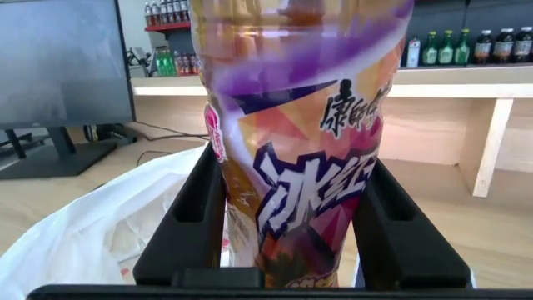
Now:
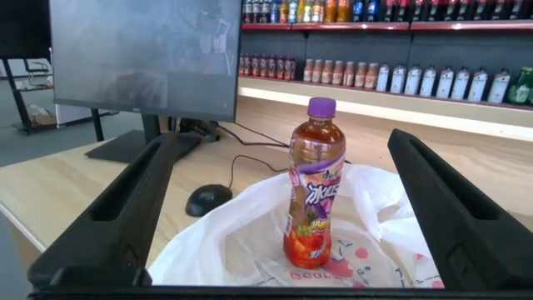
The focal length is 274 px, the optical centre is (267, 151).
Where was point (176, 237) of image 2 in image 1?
[35, 226]
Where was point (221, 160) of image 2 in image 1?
[130, 158]
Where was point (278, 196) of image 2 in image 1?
[159, 179]
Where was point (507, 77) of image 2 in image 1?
[415, 42]
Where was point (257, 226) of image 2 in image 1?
[146, 209]
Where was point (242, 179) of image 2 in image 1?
hidden
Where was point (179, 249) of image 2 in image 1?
[35, 236]
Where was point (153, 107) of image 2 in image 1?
[53, 119]
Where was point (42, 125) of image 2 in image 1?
out of view
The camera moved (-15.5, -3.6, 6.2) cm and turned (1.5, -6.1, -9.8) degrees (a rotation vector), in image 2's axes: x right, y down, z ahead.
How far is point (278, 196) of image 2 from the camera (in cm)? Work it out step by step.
Match in image 1: (159, 179)
Lens distortion: small
Without the rotation = (159, 179) rotated by (-1.5, 6.1, 9.8) degrees = (188, 169)
Disparity in x = 188 − 278 = -90 px
Pixels from centre = 188 − 267 = -79 px
Depth = (focal length × move right − pixels from centre × move ahead) ÷ disparity = (274 × (-15.5) − (-79) × 6.2) ÷ (-90) = (-4247 − (-489.8)) ÷ (-90) = -3757.2 ÷ (-90) = 41.7 cm
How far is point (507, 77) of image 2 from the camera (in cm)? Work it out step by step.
Match in image 1: (415, 42)
Lens distortion: small
Without the rotation = (415, 42) rotated by (-1.5, 6.1, 9.8) degrees = (471, 74)
Disparity in x = 471 − 507 = -36 px
Pixels from centre = 471 − 267 = 204 px
Depth = (focal length × move right − pixels from centre × move ahead) ÷ disparity = (274 × (-15.5) − 204 × 6.2) ÷ (-36) = (-4247 − 1264.8) ÷ (-36) = -5511.8 ÷ (-36) = 153.1 cm
